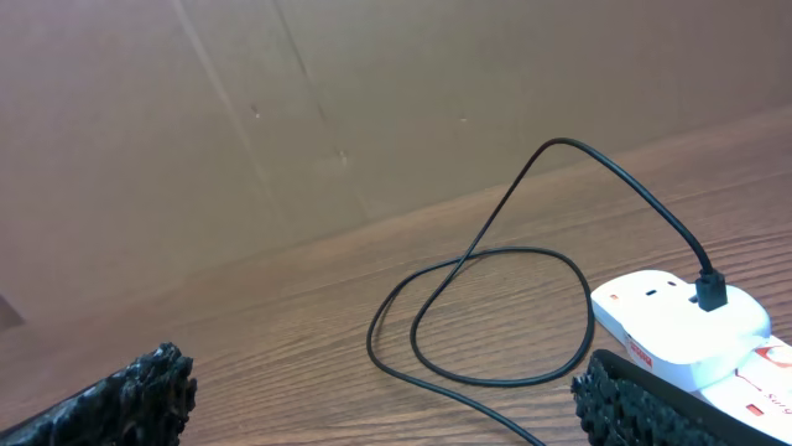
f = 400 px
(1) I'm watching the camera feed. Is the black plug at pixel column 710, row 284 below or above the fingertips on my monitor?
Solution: above
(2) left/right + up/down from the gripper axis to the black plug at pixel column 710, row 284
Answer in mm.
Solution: right 175 mm; down 52 mm
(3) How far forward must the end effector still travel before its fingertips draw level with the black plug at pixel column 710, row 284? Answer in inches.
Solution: approximately 4.5 in
